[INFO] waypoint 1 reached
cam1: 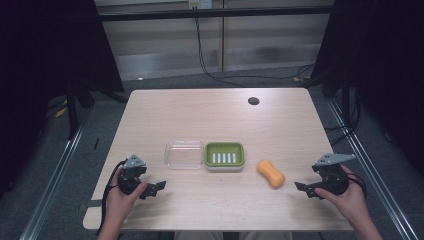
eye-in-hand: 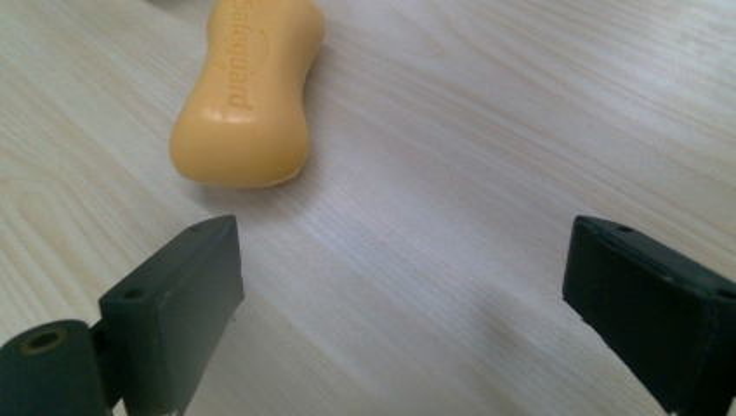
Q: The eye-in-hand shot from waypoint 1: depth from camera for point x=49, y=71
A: About 17.9 centimeters
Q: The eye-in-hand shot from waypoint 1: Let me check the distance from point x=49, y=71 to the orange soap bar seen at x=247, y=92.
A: About 12.1 centimeters
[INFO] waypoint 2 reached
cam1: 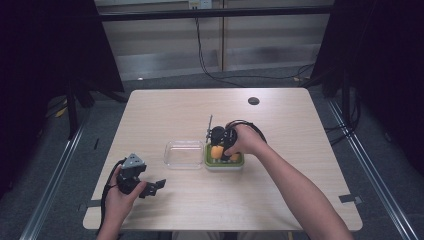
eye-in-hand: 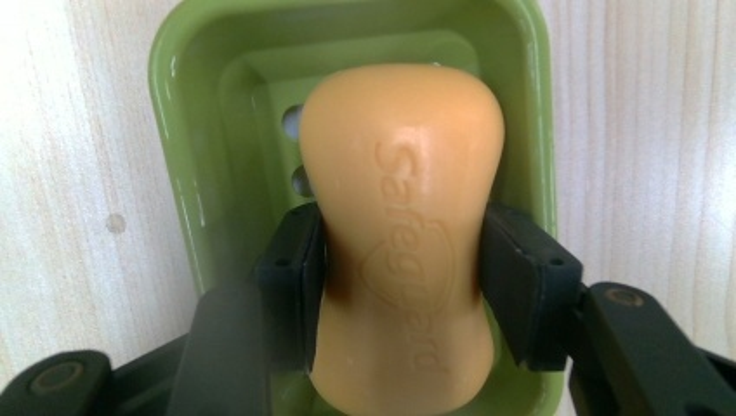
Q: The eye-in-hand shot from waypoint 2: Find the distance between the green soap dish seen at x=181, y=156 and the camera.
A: About 8.7 centimeters
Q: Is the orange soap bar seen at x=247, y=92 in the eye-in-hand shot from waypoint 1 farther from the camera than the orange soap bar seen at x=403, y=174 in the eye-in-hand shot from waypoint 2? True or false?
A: True
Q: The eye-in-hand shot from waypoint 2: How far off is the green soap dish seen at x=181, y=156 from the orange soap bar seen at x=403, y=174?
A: About 5.2 centimeters
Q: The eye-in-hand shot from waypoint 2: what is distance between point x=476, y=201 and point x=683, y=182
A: About 11.1 centimeters
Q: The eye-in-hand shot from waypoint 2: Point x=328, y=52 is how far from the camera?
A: About 10.4 centimeters
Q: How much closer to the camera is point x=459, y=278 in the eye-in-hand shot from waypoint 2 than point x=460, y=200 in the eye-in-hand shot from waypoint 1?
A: 7.2 centimeters
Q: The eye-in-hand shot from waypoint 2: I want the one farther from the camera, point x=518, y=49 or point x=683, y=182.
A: Point x=683, y=182
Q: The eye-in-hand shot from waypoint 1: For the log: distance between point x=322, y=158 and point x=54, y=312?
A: About 11.4 centimeters
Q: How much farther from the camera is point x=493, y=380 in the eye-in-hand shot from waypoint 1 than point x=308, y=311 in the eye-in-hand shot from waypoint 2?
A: 5.2 centimeters
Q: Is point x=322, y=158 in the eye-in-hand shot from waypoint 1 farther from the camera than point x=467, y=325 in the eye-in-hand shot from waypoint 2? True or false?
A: True
